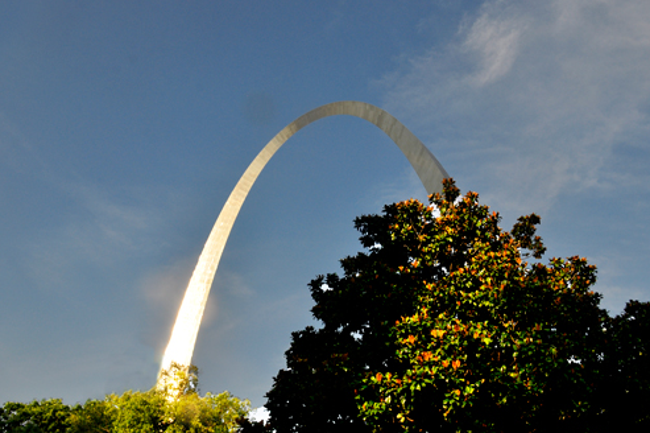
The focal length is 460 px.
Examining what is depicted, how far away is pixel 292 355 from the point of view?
45.3 feet

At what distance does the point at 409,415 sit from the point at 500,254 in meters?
4.63

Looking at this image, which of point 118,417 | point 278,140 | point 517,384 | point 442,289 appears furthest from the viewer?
point 278,140

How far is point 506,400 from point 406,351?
2446 millimetres

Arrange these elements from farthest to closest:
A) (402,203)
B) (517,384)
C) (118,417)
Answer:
(118,417), (402,203), (517,384)

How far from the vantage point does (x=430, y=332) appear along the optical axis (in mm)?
11148

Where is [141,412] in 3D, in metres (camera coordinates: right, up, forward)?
(-10.74, -11.54, 27.99)

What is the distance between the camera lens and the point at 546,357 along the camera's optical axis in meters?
10.1

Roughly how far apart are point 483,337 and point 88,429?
27.3 m

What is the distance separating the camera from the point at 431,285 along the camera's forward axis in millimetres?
11919

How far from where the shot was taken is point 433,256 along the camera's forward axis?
13.3m

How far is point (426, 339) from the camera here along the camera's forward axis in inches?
435

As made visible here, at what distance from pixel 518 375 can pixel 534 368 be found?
1.37 feet

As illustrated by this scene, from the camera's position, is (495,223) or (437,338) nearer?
(437,338)

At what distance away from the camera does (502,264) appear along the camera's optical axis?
11480 mm

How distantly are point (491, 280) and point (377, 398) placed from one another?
4006 millimetres

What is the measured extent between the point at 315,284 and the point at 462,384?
19.2 feet

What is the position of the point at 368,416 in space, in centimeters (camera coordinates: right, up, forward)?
(104, -471, 1088)

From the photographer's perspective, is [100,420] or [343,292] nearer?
[343,292]

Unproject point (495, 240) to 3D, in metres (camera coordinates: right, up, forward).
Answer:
(5.08, -0.73, 13.49)

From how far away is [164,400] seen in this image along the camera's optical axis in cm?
2921

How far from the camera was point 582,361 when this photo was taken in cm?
1125

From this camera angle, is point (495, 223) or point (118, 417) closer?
point (495, 223)
